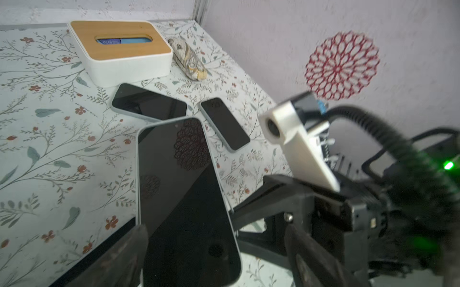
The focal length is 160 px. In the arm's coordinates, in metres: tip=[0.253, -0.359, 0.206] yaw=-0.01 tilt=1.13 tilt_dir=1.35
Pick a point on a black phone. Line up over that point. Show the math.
Black phone: pixel (192, 256)
Spot straight below the gripper: (197, 241)
Error right in the picture: about -0.003 m
Error up in the picture: about -0.009 m
Picture right, in the arm's axes = (cos(yaw), sin(yaw)) = (cos(-0.01), sin(-0.01)) = (1.000, -0.010)
Picture up, in the arm's axes = (-sin(yaw), cos(yaw)) = (0.010, 1.000)
Move = error right * picture right + error up * picture up = -0.003 * (1.000, -0.010) + (-0.009) * (0.010, 1.000) = (-0.003, -0.009) m
Target = tip + move = (0.253, -0.359) + (-0.003, -0.009) = (0.250, -0.368) m
Distance to move = sqrt((-0.003)^2 + (-0.009)^2) = 0.009 m
Lined up before the move (within 0.02 m)? 0.009 < 0.02, so yes
